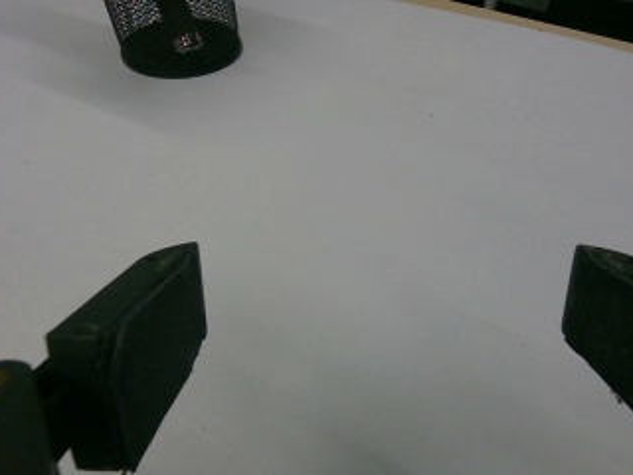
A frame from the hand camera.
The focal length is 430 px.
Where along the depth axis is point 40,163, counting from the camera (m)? 0.230 metres, roughly.
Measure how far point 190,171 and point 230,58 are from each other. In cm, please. Around 11.7 centimetres.
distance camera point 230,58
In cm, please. 30.1 centimetres, roughly.
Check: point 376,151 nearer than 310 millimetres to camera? Yes
